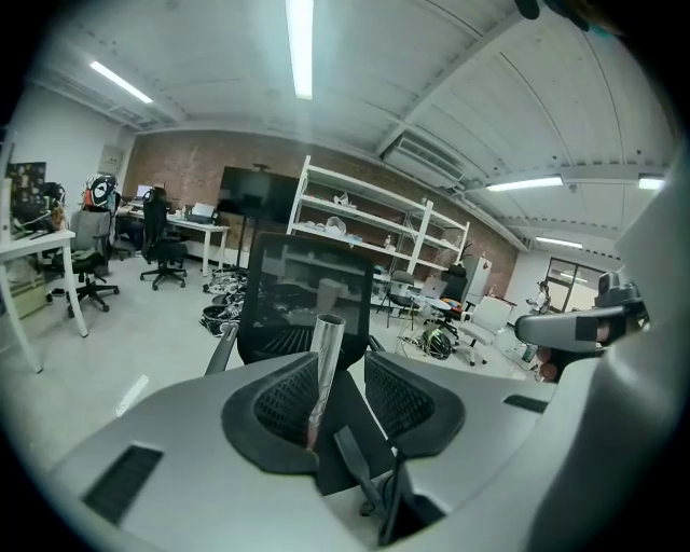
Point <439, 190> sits 126 inches from the camera.
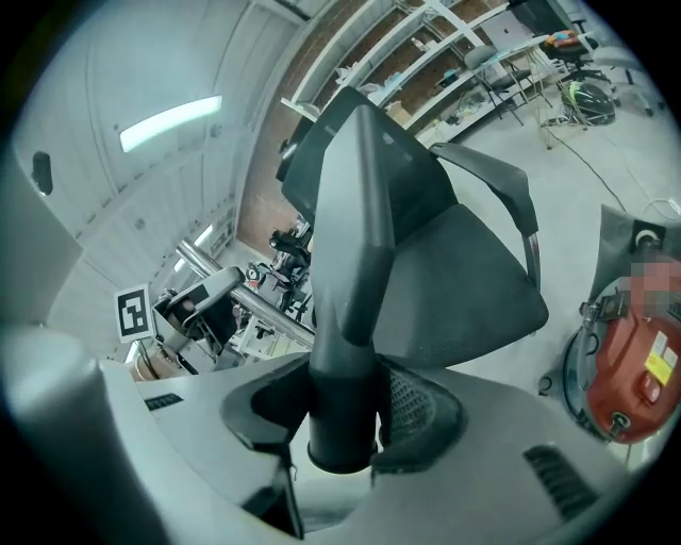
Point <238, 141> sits 99 inches from the camera.
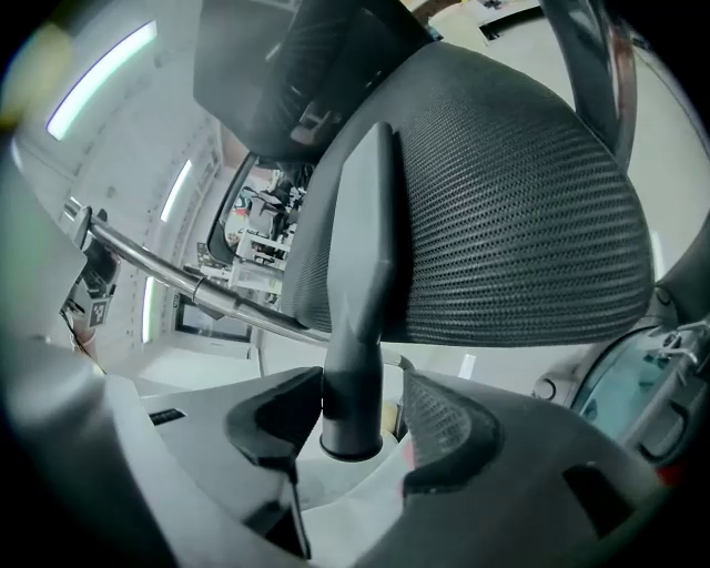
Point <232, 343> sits 178 inches from the camera.
